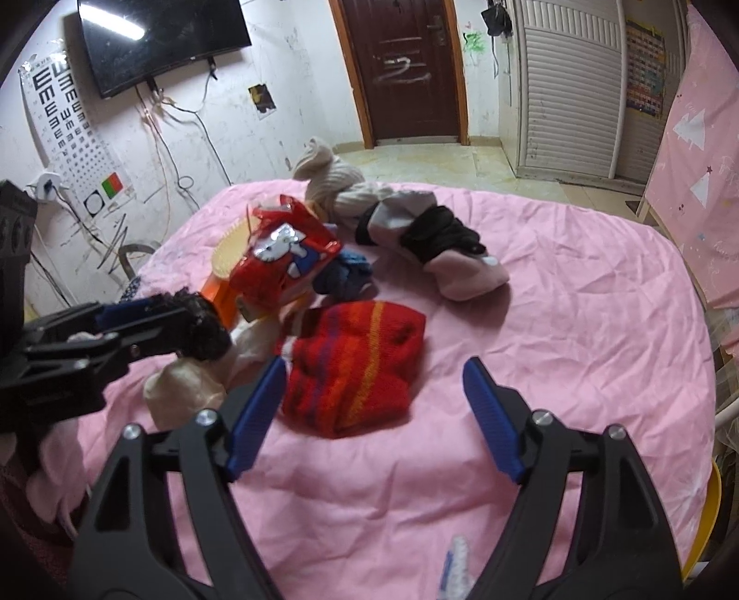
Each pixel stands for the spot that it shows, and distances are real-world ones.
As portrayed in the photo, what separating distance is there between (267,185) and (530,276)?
324mm

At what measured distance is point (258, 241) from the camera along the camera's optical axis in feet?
0.486

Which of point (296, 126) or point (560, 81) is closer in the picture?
point (560, 81)

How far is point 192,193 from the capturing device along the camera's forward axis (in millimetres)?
997

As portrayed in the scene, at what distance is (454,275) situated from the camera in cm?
15.6

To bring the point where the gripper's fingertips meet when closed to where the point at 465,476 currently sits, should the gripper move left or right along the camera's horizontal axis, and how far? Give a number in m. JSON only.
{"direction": "right", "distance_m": 0.036}

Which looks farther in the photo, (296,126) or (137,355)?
(296,126)

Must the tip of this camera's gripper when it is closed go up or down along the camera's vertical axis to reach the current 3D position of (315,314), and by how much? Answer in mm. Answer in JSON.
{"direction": "up", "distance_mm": 24}

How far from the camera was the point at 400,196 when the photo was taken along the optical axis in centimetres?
16.7

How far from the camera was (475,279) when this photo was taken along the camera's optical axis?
0.492 ft

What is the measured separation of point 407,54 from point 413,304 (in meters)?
2.361

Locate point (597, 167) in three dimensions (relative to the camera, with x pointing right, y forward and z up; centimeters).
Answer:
(152.0, 135.0, 83.9)

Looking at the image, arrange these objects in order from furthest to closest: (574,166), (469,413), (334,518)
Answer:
(574,166), (469,413), (334,518)

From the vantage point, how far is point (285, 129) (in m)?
1.622

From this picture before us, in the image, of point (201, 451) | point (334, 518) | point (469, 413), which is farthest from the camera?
point (469, 413)

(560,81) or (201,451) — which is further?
(560,81)

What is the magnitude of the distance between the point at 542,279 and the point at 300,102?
2217mm

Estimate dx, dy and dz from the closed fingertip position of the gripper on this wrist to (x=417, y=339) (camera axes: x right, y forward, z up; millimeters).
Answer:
(21, 13, 12)

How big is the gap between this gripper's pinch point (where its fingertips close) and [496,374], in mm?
63

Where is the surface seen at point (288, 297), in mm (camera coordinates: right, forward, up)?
(-47, 150, -3)

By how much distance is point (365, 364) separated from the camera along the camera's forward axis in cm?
13.2

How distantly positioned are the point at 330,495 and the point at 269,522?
0.126ft

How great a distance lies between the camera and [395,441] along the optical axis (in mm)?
109

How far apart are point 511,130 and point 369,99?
1196mm

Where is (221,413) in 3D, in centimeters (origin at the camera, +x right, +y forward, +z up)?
(-4.8, 7.4, -3.9)

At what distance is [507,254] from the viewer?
186 millimetres
